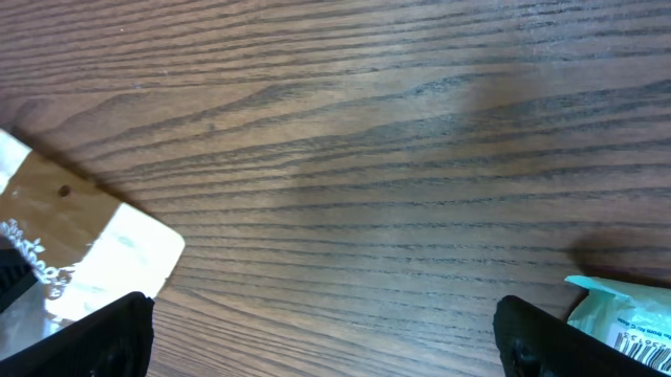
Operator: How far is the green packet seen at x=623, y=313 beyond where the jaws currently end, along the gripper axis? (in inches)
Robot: 0.4 inches
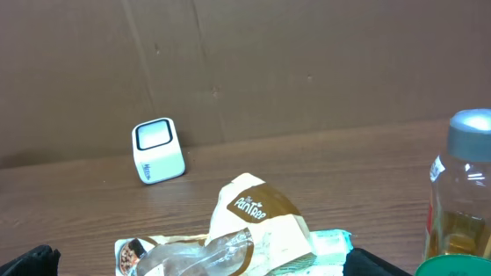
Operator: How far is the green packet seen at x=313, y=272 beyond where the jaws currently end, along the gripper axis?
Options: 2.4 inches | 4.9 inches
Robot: 4.9 inches
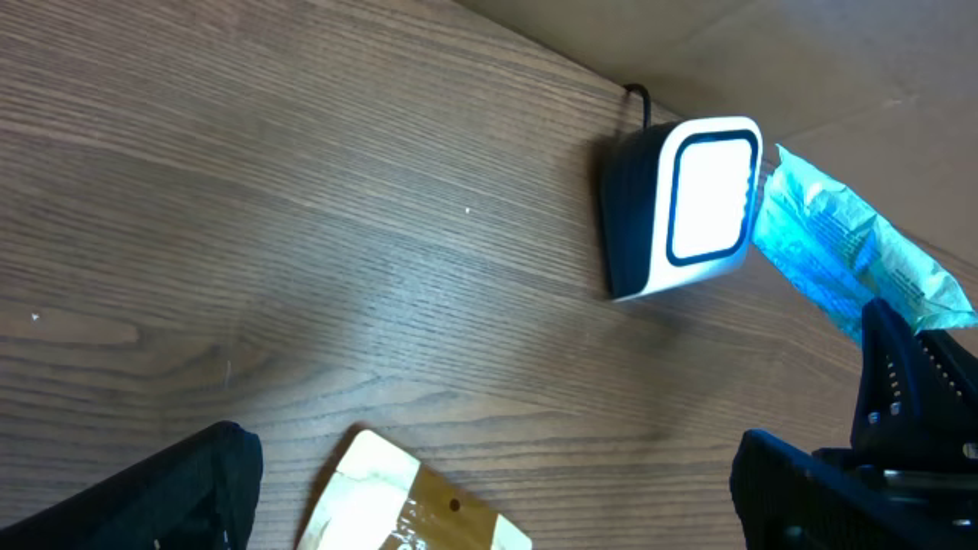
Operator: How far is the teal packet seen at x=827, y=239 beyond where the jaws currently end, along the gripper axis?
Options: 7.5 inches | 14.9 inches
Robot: 7.5 inches
